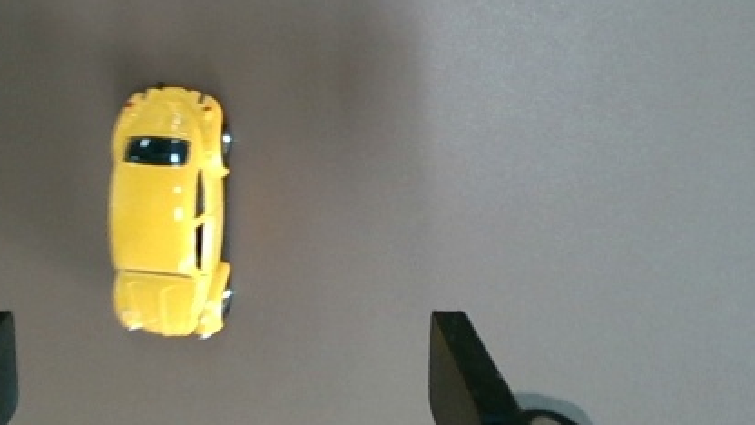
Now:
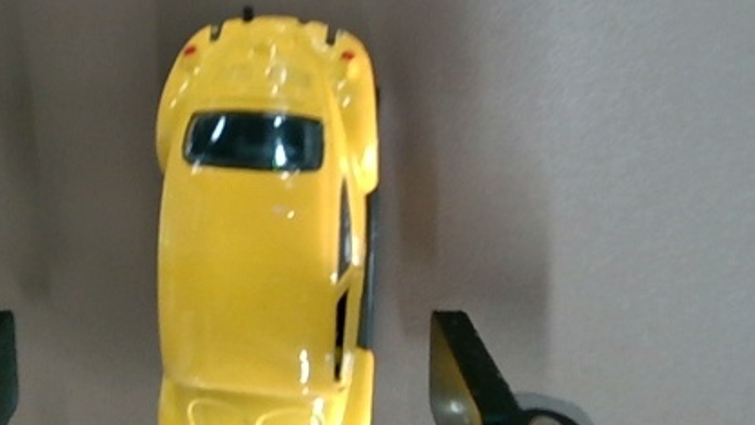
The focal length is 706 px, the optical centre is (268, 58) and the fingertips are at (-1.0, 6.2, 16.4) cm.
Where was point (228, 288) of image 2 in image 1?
[145, 223]
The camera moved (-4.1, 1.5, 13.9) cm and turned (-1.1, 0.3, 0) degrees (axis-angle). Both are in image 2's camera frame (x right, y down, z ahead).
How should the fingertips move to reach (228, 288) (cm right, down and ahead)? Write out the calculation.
In image 1: (145, 223)
Lens distortion: small
With the camera's turn undone = (145, 223) rotated by (1.1, -0.3, 0) degrees = (142, 209)
Shift in x = 142 − 228 = -86 px
Pixels from centre = 142 − 268 = -126 px
Depth = (focal length × move right − pixels from centre × move ahead) / shift = (706 × (-4.1) − (-126) × 13.9) / (-86) = (-2894.6 − (-1751.4)) / (-86) = -1143.2 / (-86) = 13.3 cm
Right of the camera = (x − centre x) × depth / focal length = (228 − 268) × 13.3 / 706 = -0.8 cm
Down from the camera = (y − centre y) × depth / focal length = (288 − 58) × 13.3 / 706 = 4.3 cm
From the fingertips = (right, down, depth) − fingertips = (-0.8, 4.3, 13.3) − (-1.0, 6.2, 16.4) = (0.2, -1.9, -3.1) cm
Would closing now pinch that exact spot? no
